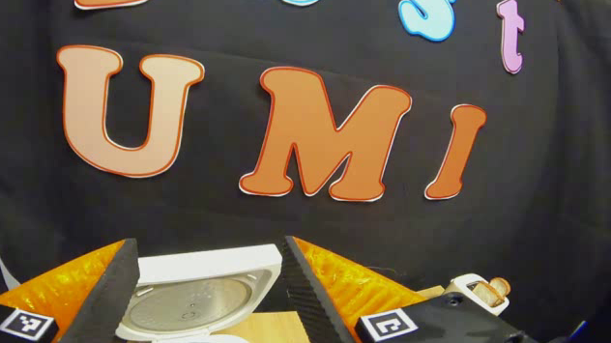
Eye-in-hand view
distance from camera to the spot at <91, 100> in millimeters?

511

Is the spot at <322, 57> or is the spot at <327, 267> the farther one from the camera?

spot at <322, 57>

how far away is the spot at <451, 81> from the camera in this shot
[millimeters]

720

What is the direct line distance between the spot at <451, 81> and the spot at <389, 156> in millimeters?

279

